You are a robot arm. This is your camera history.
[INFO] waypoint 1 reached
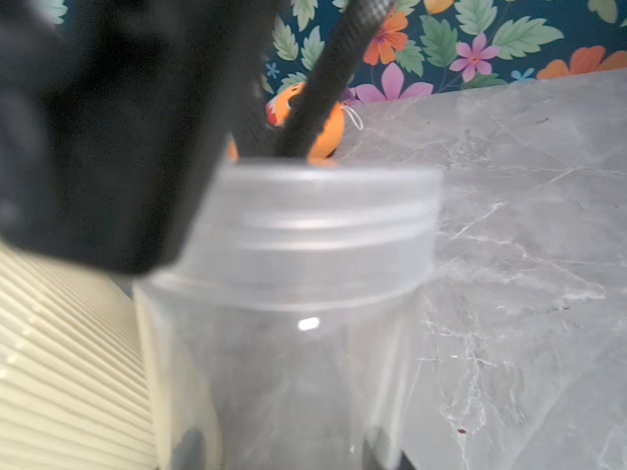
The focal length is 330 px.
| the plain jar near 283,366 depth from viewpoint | 5.3 centimeters |
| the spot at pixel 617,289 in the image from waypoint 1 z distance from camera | 26.5 centimeters |
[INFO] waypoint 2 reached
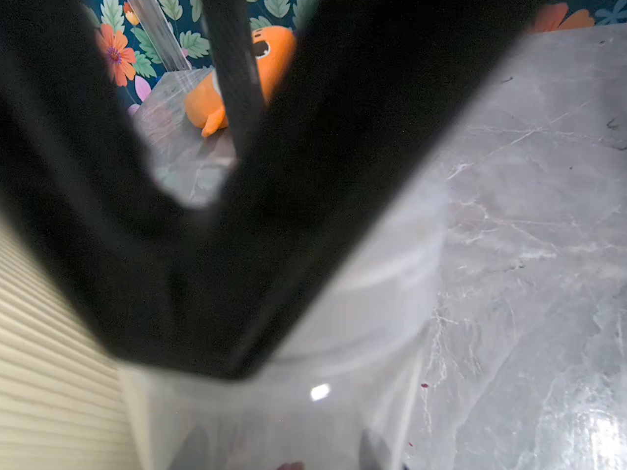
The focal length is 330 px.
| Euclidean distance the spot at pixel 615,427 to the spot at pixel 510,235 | 14.1 centimeters |
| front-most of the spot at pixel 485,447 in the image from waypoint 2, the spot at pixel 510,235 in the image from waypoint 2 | the spot at pixel 485,447 in the image from waypoint 2 |
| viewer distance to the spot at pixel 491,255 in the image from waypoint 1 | 31.7 centimeters |
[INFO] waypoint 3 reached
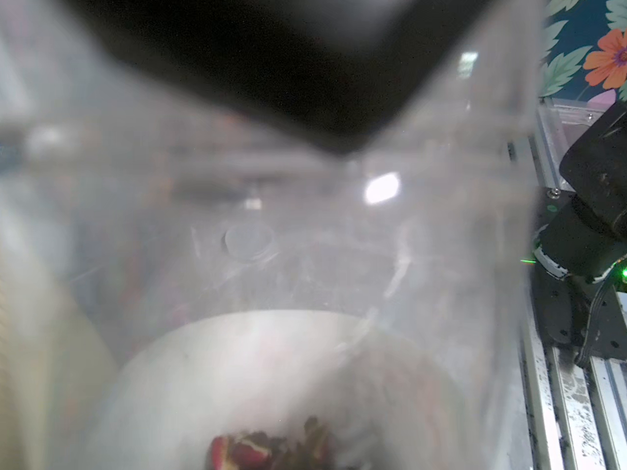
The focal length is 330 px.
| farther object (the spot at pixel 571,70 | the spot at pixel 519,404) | the spot at pixel 571,70 |
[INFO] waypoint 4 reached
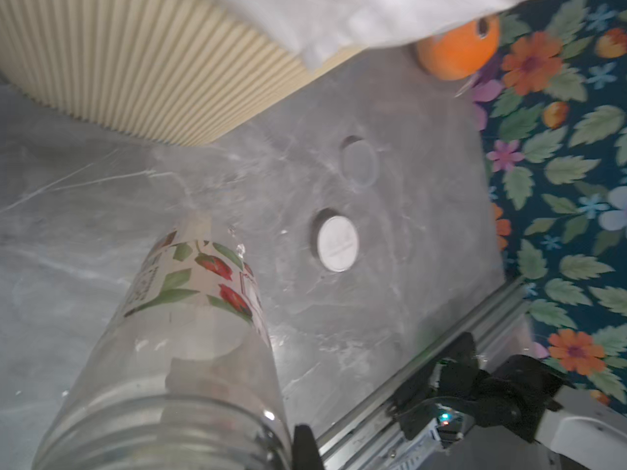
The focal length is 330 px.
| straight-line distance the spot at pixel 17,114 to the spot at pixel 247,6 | 24.5 centimeters |
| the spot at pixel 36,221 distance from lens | 23.9 centimeters |
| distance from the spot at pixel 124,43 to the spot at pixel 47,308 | 19.9 centimeters |
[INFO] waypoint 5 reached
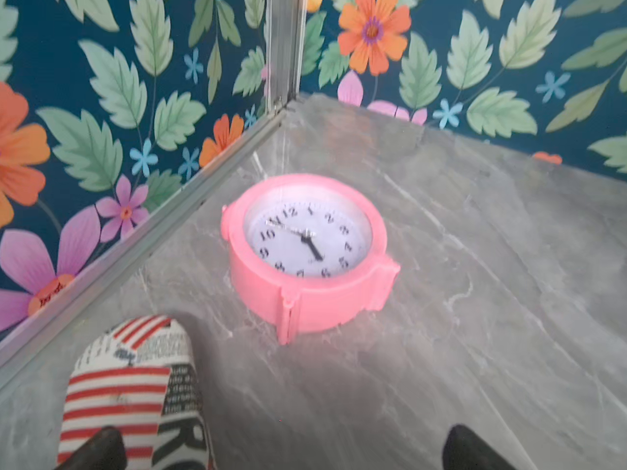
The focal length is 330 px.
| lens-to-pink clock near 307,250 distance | 21.6 centimeters |
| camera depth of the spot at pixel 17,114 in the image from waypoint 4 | 23.8 centimeters |
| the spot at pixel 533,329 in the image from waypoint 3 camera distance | 32.7 centimeters |
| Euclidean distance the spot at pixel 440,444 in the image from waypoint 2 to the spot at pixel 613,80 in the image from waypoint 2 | 37.9 centimeters |
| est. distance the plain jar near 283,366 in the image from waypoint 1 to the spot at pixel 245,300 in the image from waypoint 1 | 1.3 centimeters |
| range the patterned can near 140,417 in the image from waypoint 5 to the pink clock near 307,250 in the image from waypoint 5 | 12.6 centimeters |
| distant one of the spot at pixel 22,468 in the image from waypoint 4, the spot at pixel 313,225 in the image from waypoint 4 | the spot at pixel 313,225 in the image from waypoint 4 |
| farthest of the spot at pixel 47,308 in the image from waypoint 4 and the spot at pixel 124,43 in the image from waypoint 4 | the spot at pixel 47,308 in the image from waypoint 4 |
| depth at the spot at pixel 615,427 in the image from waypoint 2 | 20.9 centimeters |
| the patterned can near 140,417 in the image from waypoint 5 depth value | 12.9 centimeters |
